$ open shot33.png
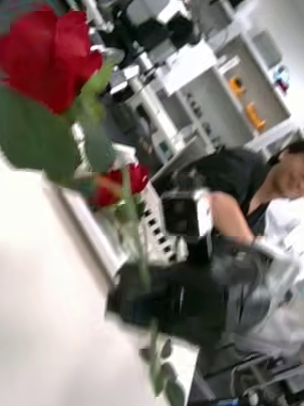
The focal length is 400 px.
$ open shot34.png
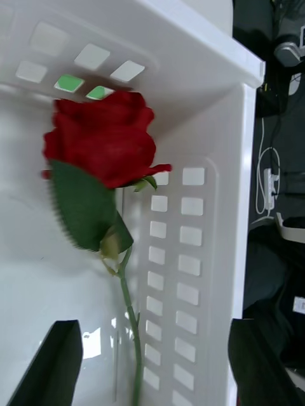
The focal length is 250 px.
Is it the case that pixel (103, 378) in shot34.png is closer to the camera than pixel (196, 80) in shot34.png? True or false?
False.
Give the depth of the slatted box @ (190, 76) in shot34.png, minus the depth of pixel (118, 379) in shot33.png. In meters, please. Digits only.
-0.423
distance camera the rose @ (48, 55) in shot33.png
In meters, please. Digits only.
0.256
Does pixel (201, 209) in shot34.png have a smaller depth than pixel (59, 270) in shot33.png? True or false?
True.
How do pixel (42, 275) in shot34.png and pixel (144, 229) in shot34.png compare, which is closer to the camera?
pixel (42, 275) in shot34.png
